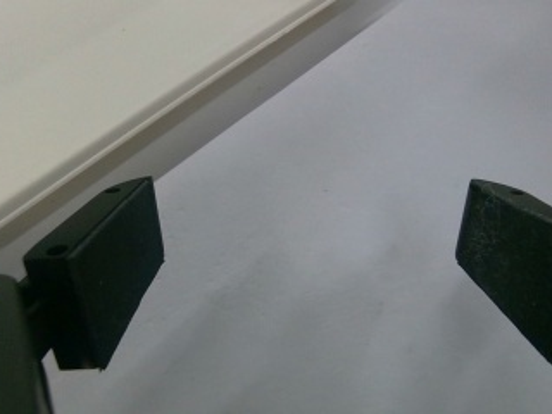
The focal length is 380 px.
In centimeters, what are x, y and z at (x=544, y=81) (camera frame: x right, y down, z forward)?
(12.4, -5.8, 16.9)

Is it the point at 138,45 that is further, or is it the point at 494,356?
the point at 138,45

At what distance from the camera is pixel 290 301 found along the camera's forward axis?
4.98 inches

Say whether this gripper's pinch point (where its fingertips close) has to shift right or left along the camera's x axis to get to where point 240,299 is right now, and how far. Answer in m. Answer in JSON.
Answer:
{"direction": "left", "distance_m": 0.025}

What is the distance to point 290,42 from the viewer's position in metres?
0.20

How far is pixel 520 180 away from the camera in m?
0.14

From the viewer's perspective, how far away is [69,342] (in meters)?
0.07

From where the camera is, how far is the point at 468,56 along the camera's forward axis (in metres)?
0.18

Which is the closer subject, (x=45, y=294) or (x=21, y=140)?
(x=45, y=294)

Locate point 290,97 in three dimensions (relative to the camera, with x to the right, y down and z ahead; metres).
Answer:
(0.007, -0.052, 0.176)

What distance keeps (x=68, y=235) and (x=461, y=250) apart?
0.306 ft

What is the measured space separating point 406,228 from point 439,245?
0.50 inches

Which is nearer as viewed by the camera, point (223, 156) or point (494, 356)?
point (494, 356)

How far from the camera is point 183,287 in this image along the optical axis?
0.13 m

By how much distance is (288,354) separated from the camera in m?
0.12

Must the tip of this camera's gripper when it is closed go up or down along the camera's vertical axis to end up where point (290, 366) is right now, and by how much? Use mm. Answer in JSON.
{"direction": "down", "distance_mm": 48}

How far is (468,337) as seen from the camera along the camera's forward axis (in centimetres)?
11.5

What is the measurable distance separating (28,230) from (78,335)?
102 millimetres

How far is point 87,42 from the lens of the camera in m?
0.21

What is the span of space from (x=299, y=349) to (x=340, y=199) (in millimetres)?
58

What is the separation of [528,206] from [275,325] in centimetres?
8.0

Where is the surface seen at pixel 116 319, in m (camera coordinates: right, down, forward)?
(-0.034, 0.024, 0.080)

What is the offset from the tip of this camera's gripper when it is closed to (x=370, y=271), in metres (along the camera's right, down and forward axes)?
(0.020, 0.020, 0.018)

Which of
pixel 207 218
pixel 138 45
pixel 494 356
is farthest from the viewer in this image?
pixel 138 45

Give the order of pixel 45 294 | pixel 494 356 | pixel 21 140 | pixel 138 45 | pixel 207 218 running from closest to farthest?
pixel 45 294 < pixel 494 356 < pixel 207 218 < pixel 21 140 < pixel 138 45

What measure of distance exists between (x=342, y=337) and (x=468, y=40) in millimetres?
163

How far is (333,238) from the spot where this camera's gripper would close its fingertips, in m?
0.03
